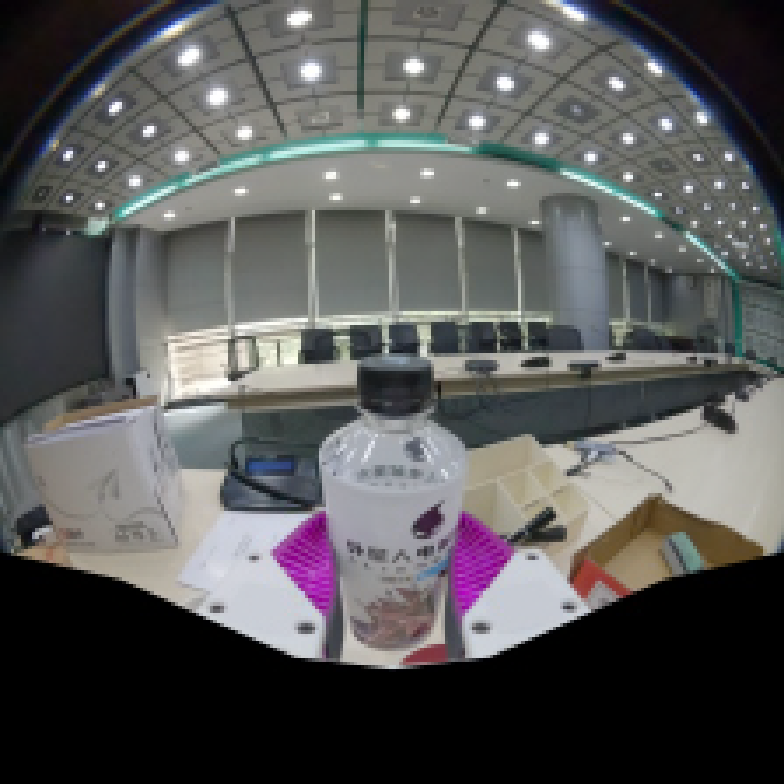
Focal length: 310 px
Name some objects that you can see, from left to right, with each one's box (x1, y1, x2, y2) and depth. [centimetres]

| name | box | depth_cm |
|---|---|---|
| white paper sheet | [178, 511, 308, 592] | 40.3 |
| black office chair | [298, 329, 340, 364] | 432.3 |
| black office chair | [350, 326, 382, 360] | 477.8 |
| black office chair | [388, 322, 420, 354] | 497.3 |
| black office chair | [430, 322, 462, 354] | 493.5 |
| beige compartment organizer | [466, 438, 588, 553] | 41.5 |
| black office chair | [466, 322, 497, 354] | 526.5 |
| black office chair | [497, 322, 522, 354] | 560.9 |
| black office chair | [528, 322, 546, 350] | 571.0 |
| black office chair | [546, 326, 584, 350] | 308.3 |
| black office chair | [630, 329, 658, 350] | 297.8 |

